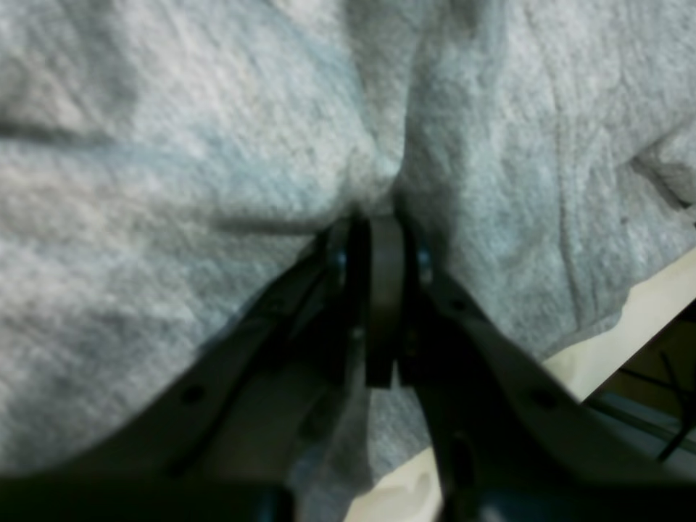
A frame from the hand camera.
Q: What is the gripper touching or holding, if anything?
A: Grey fabric.
Q: From the point at [484, 88], how far is the spot at [196, 145], in cm? Round it. Digits only.
A: 9
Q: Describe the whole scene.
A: A heathered grey piece of fabric, wrinkled and with a visible seam, fills most of the view. The dark jaws of a gripper come up from the bottom and meet at the fabric. A pale surface shows beneath it, with a darker, cluttered area past the edge at the lower right.
Q: what depth is the spot at [196, 145] at
[cm] Round it. Digits only.
A: 10
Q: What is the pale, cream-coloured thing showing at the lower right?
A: It looks like a smooth, light surface, perhaps a tabletop, with its edge in view.
Q: is the point at [484, 88] more distant from the lens than the point at [589, 304]
A: nope
Q: Tell me if the point at [171, 75] is farther away than the point at [528, 246].
A: nope
